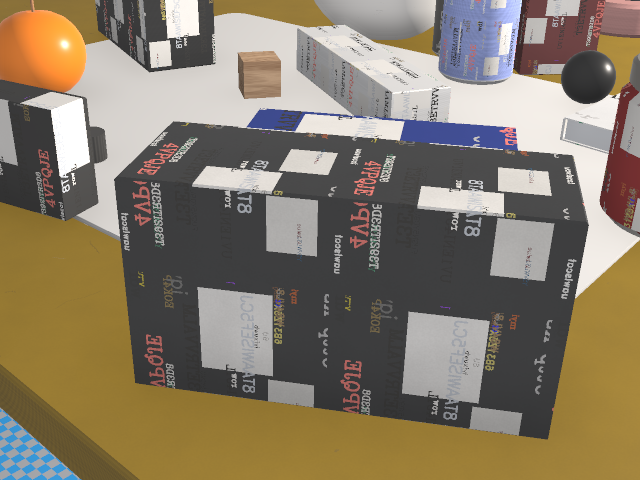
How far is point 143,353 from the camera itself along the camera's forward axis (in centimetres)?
34.0

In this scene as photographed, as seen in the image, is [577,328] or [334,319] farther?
[577,328]

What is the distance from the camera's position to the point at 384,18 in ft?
2.657

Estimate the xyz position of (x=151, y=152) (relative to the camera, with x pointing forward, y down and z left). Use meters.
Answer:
(0.326, -0.034, 0.066)

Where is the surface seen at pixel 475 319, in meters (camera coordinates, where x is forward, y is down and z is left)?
(0.303, 0.029, -0.057)

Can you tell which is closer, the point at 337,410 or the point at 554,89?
the point at 337,410

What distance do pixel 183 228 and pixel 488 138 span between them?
0.962ft

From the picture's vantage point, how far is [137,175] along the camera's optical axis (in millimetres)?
306

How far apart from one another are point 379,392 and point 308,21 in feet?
2.234

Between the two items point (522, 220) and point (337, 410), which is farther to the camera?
point (337, 410)

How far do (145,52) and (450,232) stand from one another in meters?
0.512

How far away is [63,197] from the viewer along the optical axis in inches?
18.38

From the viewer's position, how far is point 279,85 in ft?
2.224

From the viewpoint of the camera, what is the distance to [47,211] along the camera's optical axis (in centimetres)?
47.7

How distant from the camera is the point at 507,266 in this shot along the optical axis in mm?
291

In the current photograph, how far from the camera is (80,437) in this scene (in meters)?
0.321

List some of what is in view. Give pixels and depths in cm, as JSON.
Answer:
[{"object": "box", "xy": [353, 273], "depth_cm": 30.4}, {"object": "ball", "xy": [588, 77], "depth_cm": 65.5}]

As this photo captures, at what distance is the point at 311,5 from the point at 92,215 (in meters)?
0.604
